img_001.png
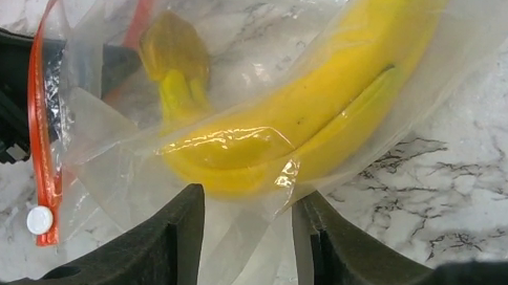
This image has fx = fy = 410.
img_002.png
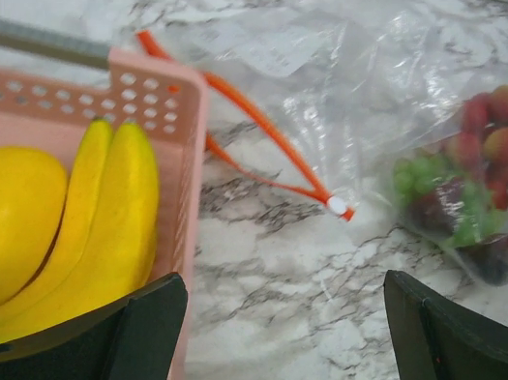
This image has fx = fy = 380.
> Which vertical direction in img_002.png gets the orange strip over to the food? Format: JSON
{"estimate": "down"}
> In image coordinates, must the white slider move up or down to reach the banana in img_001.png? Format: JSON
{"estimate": "up"}
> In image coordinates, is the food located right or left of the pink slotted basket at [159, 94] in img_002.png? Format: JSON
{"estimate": "left"}
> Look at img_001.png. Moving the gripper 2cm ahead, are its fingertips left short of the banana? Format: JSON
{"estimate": true}
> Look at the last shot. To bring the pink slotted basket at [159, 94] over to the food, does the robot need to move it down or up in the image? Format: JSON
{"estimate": "down"}
